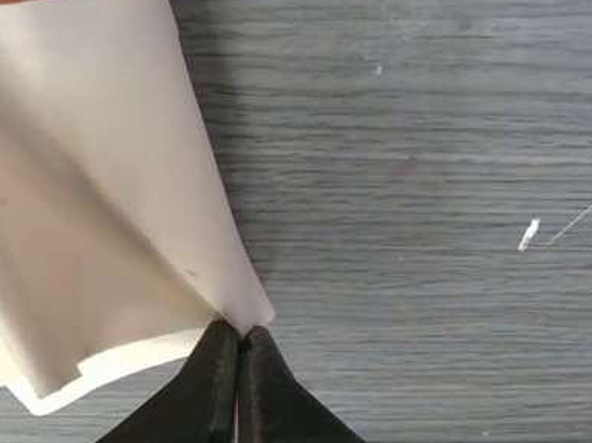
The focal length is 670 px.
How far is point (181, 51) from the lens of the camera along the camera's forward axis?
129 millimetres

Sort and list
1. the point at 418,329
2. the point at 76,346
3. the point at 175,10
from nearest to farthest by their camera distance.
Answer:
the point at 175,10 → the point at 76,346 → the point at 418,329

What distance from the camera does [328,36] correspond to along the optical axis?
131 mm

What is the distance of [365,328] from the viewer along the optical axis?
0.548ft

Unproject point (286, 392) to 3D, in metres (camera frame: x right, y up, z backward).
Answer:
(-0.001, -0.026, -0.101)

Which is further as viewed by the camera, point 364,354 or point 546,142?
point 364,354

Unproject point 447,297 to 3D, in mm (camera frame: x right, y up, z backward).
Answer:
(36, -18, -164)

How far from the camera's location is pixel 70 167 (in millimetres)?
133

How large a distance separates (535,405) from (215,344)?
0.104 metres

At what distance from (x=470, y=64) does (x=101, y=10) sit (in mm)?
71

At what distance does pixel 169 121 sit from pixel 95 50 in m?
0.019

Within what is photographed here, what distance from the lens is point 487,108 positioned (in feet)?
0.462

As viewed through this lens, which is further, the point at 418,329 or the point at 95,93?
the point at 418,329

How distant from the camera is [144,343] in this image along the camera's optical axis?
15.1 centimetres

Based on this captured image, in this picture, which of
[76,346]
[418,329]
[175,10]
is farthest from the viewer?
[418,329]

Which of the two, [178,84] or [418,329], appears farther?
[418,329]

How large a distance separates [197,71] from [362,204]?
0.151ft

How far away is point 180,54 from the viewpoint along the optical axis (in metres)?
0.128

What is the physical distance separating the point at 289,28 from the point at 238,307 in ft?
0.198

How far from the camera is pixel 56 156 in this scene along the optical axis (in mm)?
132

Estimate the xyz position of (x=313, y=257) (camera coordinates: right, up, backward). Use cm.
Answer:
(0.4, -0.8, -15.5)

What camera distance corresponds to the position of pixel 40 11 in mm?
119
